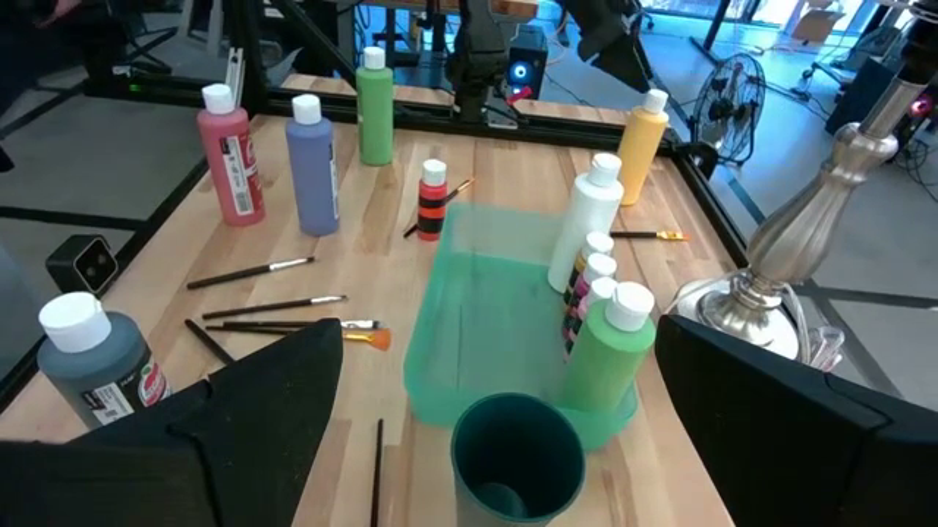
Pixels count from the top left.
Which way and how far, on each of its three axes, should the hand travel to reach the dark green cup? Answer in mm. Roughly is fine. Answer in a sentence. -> Using the gripper's own axes, the move from the fingertips to the dark green cup is 26 millimetres right, 197 millimetres down and 178 millimetres forward.
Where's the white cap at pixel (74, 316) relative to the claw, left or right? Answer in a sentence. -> Horizontally, the white cap at pixel (74, 316) is offset from the gripper to the left.
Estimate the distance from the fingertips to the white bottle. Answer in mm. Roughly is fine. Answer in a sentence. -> The gap between the jaw tips and the white bottle is about 378 millimetres.
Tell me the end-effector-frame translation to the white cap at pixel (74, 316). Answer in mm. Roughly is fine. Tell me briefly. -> Shift 224 millimetres left, 63 millimetres down and 132 millimetres forward.
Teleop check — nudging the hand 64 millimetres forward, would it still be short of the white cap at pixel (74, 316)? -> yes
